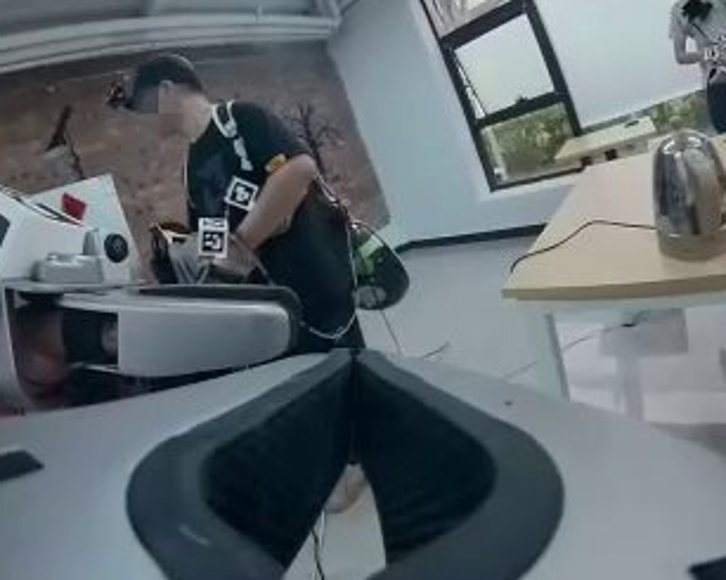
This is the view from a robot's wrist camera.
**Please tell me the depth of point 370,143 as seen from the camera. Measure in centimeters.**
350.9 centimeters

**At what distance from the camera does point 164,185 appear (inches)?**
89.5 inches

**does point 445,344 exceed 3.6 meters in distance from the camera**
no

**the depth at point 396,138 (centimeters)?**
329.1 centimeters

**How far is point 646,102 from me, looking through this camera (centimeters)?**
199.2 centimeters

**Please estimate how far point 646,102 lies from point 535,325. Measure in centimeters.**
254.0 centimeters

